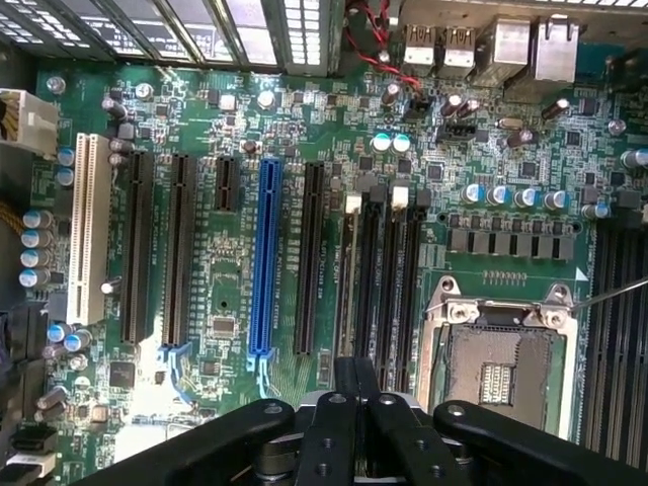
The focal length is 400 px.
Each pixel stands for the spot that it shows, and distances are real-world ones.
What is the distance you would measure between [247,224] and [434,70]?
0.115m

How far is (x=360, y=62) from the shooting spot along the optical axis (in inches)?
7.49

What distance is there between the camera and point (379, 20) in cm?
16.5

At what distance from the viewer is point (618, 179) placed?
0.633 feet

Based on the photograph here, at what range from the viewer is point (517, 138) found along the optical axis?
0.184m

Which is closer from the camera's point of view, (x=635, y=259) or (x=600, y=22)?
(x=600, y=22)

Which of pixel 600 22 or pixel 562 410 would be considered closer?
pixel 600 22

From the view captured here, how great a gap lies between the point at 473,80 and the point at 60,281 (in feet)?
0.720

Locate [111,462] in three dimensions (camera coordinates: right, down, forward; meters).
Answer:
(-0.104, 0.106, 0.194)

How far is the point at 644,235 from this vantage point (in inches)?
7.50

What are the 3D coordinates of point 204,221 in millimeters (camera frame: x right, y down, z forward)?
(-57, -13, 192)

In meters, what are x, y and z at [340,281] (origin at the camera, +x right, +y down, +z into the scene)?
(0.008, 0.016, 0.192)

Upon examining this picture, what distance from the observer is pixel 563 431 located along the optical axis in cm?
19.5

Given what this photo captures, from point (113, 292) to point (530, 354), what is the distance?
0.658ft

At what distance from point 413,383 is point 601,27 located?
17.8cm

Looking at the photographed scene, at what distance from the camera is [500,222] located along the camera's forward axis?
0.192 meters

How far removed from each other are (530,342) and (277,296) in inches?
4.92

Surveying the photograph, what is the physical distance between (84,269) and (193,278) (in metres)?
0.047

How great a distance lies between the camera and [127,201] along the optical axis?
0.187 meters

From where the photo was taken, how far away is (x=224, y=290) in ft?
0.633
